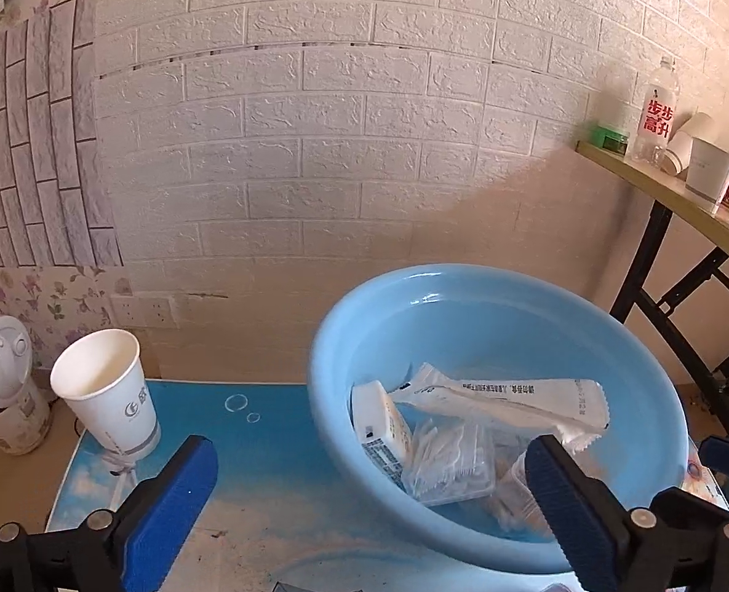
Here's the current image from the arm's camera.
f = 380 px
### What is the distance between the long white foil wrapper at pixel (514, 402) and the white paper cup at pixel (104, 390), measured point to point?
0.253 m

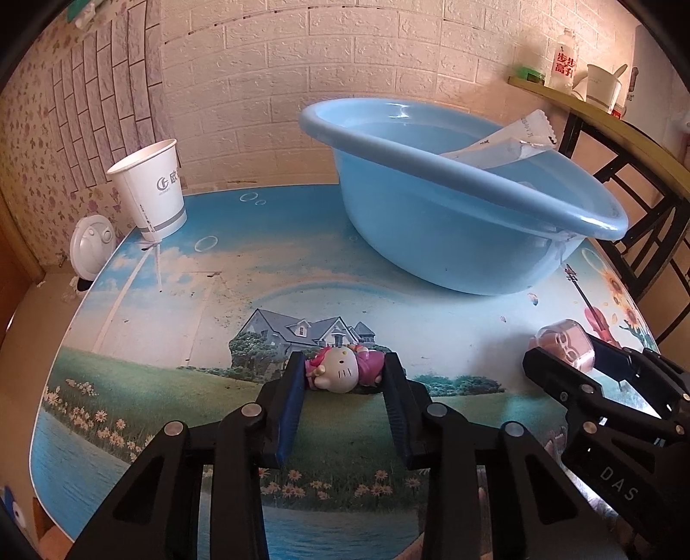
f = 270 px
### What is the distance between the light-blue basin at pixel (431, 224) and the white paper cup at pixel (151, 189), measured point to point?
0.223 m

